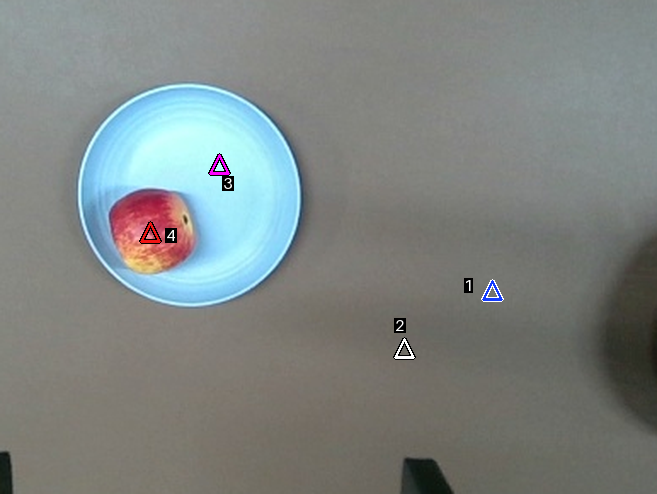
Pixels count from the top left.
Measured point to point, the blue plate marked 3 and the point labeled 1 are 0.287 metres apart.
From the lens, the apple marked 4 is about 0.535 metres away.
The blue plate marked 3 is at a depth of 0.594 metres.
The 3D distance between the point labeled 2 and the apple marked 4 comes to 0.275 metres.
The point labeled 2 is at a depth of 0.657 metres.
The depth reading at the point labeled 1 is 0.654 metres.
